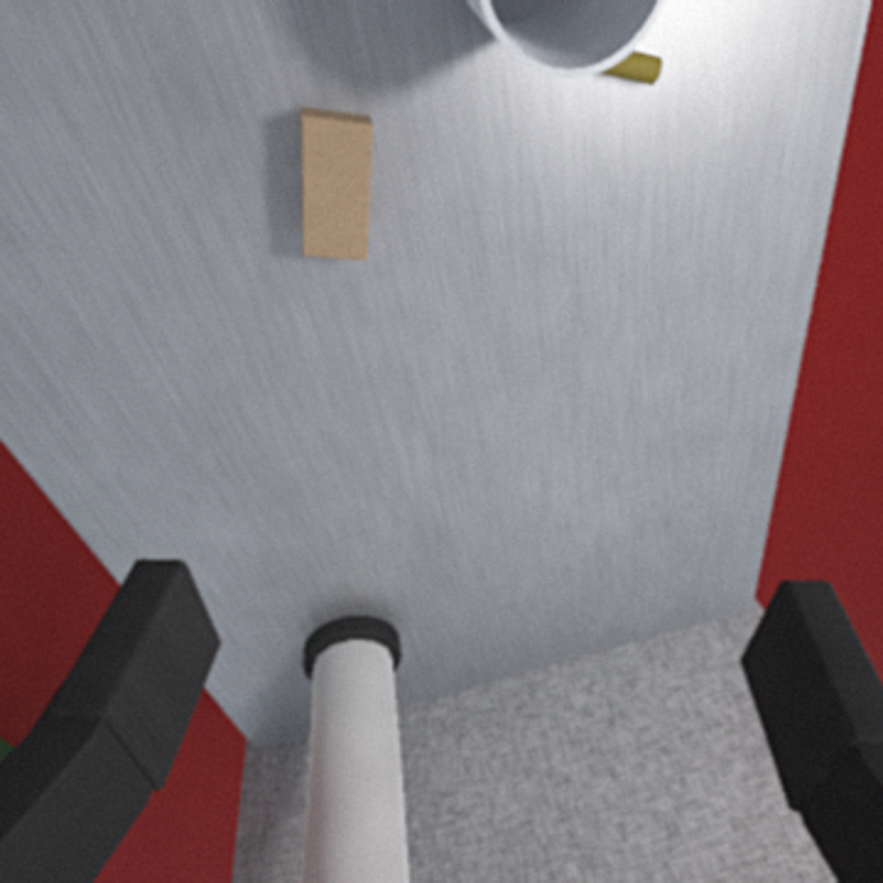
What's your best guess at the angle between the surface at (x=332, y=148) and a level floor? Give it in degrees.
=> ~0°
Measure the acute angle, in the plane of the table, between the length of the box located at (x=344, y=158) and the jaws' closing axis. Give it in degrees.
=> ~82°
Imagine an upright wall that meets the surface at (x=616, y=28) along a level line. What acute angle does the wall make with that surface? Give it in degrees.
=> ~7°
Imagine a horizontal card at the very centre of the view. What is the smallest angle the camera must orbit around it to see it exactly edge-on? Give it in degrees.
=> ~53°
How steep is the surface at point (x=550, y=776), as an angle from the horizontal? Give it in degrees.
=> ~90°
